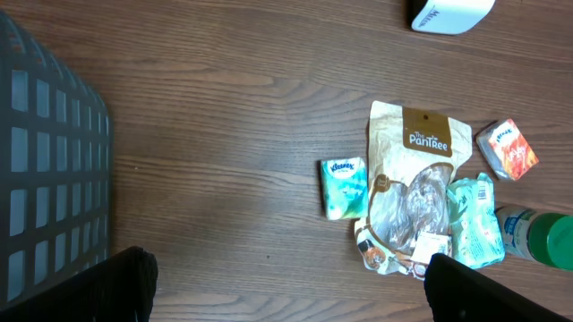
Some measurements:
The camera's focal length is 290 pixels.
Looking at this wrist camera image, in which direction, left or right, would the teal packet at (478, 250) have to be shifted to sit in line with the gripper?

Left

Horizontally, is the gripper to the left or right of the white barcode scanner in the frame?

Left

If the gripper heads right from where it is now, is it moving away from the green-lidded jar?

No

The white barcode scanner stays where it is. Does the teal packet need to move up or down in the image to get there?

Up

